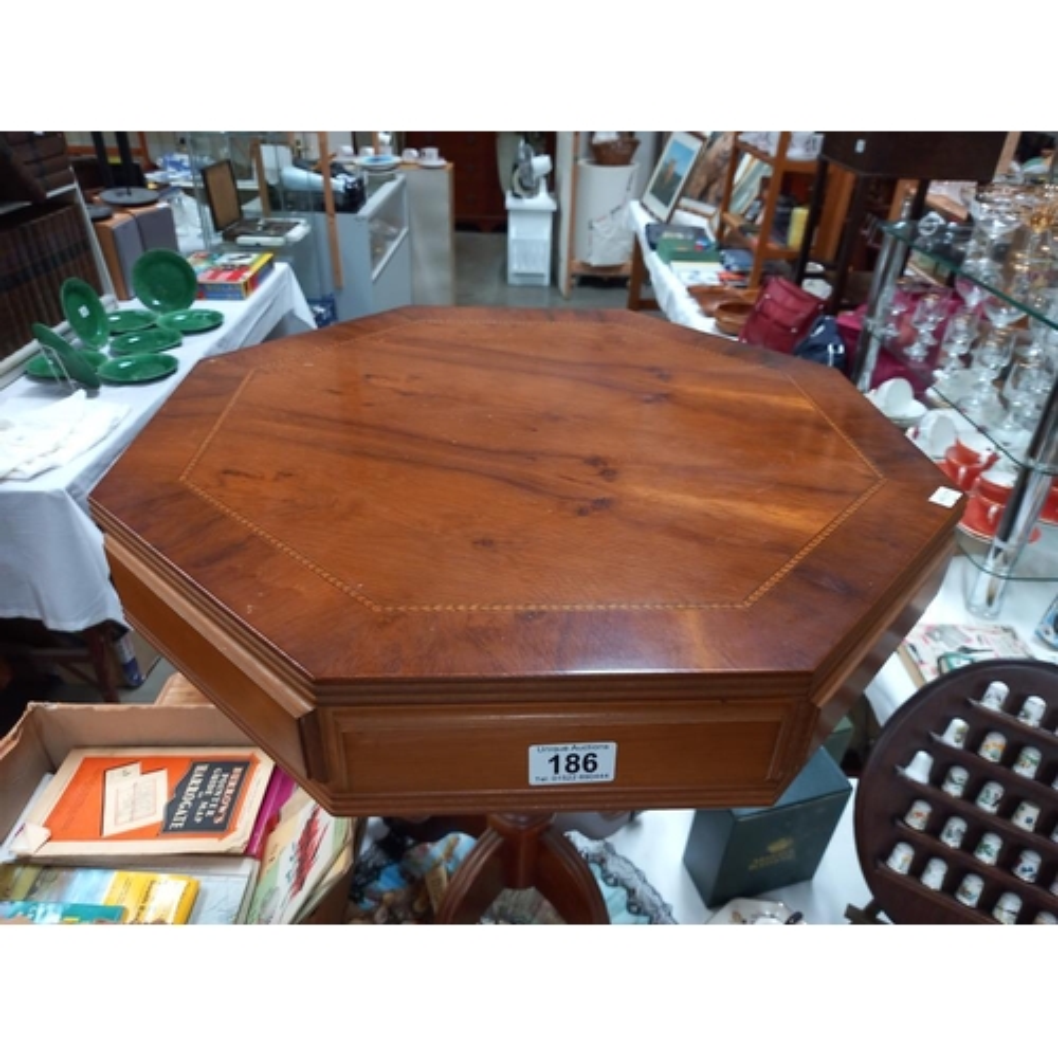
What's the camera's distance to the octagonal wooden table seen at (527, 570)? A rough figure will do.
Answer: 65 centimetres.
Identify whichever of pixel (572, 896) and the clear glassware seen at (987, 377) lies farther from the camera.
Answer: The clear glassware seen at (987, 377).
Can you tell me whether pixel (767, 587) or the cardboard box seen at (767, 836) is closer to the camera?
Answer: Pixel (767, 587).
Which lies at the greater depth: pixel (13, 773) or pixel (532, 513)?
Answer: Pixel (13, 773).
